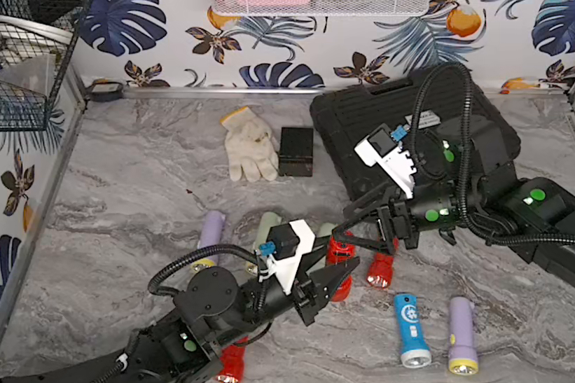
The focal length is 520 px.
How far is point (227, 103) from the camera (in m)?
1.226
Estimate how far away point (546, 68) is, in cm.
124.9
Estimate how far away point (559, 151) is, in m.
1.135
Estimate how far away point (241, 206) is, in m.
1.047
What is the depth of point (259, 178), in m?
1.082
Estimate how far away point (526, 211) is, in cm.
54.0
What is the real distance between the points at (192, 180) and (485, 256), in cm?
59.7
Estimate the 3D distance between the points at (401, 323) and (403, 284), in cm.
8.6
